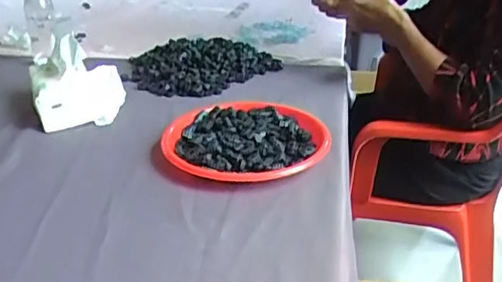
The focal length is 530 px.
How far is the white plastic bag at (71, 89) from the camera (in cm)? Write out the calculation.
Edges: (71, 33), (71, 128)
Physical span ≈ 14.9 cm
Apparent span = 128 − 33 = 95 px
Distance = focal length × physical span ÷ apparent span = 530 × 14.9 ÷ 95 = 83.1 cm
